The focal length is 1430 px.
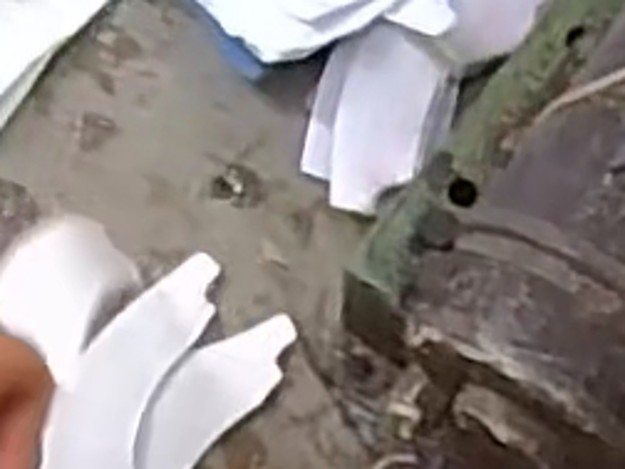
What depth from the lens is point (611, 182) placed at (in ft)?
1.235

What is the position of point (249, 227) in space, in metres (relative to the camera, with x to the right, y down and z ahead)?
(-0.024, -0.003, 0.545)

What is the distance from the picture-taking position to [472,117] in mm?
490

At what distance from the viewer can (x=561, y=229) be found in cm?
37.5

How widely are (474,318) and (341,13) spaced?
0.187m

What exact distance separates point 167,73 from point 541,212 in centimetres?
22.6

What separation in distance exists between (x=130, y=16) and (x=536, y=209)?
24.2 centimetres

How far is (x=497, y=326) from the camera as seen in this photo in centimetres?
37.4

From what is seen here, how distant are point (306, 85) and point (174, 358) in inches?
4.61

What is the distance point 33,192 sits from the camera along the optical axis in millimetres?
550

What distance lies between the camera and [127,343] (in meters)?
0.530

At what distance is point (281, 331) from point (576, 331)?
179mm

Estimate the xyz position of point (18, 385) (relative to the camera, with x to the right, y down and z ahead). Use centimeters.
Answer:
(-8.5, 4.4, 41.2)

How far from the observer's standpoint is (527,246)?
381 mm

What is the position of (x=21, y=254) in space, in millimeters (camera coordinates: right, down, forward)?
(-98, 7, 481)

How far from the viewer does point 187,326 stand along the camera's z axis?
531 mm

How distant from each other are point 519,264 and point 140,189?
0.213m

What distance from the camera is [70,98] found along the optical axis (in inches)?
22.12
